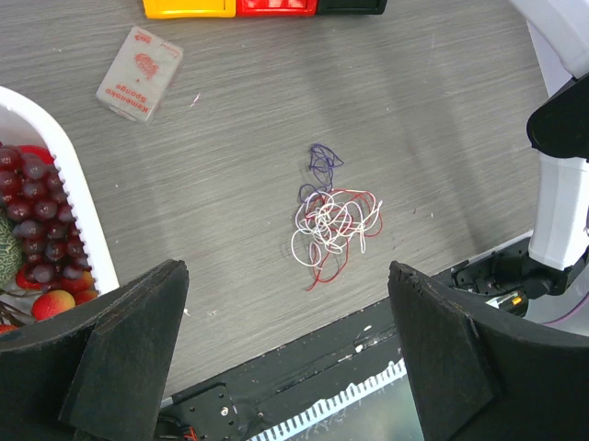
how much further does the gripper need to advance to be level with the small white-and-red packet
Approximately 36.2 cm.
Quick one: lateral offset from the jaws to the small white-and-red packet?
19.4 cm to the left.
